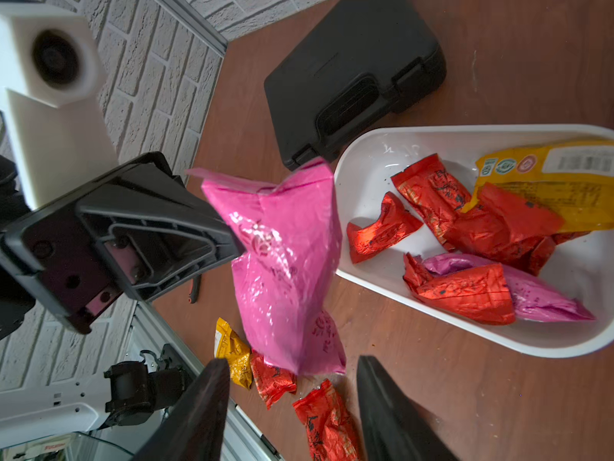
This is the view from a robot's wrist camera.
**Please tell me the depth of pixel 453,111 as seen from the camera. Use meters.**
Around 0.318 m.

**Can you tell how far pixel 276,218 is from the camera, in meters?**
It's about 0.096 m away.

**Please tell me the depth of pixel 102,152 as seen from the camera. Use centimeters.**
Approximately 15.0 cm.

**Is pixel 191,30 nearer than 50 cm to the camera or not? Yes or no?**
No.

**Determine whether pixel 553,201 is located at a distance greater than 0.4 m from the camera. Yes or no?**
No.

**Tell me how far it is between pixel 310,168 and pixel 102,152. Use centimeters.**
13.8 cm or so.

